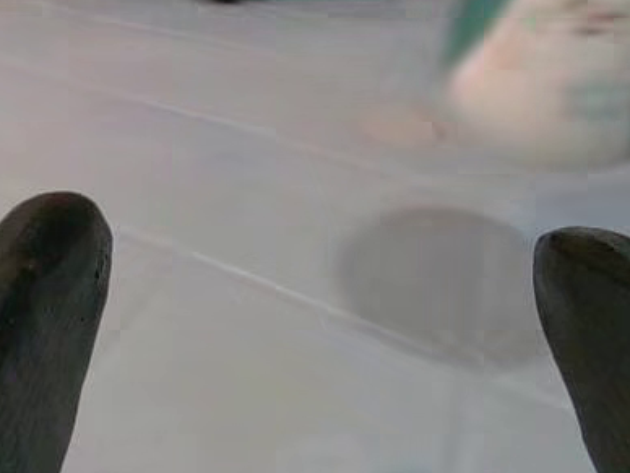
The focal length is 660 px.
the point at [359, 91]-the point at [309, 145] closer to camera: the point at [309, 145]
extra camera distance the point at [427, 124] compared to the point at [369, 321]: 14.0cm
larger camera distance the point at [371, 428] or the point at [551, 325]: the point at [371, 428]
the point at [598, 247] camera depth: 9.2cm
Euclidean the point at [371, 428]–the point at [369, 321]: 4.6cm
